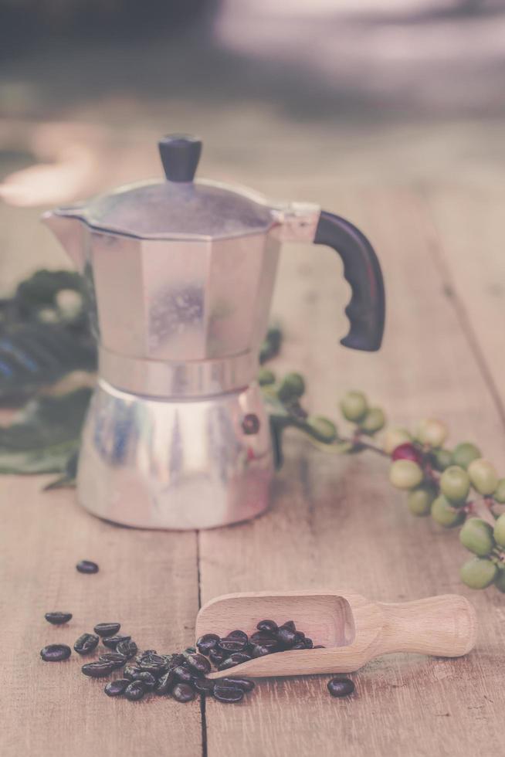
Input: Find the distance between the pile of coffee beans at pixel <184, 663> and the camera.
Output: 606 millimeters
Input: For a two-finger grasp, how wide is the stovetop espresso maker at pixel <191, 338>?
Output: 158 millimeters
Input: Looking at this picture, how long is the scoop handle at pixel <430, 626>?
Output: 34 millimeters
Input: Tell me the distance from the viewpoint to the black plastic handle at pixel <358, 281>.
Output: 683 millimeters
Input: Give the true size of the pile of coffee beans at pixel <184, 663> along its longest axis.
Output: 111 millimeters
